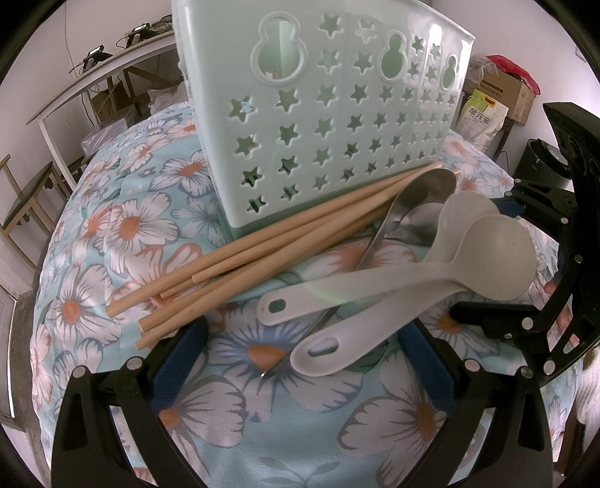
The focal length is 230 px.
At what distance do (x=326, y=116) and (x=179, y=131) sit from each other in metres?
0.231

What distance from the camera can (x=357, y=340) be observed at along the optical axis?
9.6 cm

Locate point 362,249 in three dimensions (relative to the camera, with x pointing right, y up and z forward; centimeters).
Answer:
(3.8, 0.2, 13.9)

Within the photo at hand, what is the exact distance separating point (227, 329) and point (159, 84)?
6.574 ft

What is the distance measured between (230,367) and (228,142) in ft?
0.346

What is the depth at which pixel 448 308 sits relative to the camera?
0.393 ft

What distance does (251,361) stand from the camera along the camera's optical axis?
103mm

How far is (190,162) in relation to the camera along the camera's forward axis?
189 millimetres

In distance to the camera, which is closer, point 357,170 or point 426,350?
point 426,350

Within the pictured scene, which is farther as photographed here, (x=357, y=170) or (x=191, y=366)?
(x=357, y=170)

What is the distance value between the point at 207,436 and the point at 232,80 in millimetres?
155

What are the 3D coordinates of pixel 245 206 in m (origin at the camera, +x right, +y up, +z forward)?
(-0.029, 0.024, 0.118)

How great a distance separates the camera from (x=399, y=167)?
0.159m

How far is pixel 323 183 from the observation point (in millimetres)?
134

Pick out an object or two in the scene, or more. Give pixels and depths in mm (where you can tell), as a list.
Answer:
- bag (484, 116)
- floral cloth (124, 233): 128 mm
- mint-green utensil holder (330, 124): 105 mm

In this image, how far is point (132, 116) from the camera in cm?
84.8

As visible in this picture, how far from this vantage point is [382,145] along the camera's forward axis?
132mm

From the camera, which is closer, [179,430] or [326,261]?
[179,430]
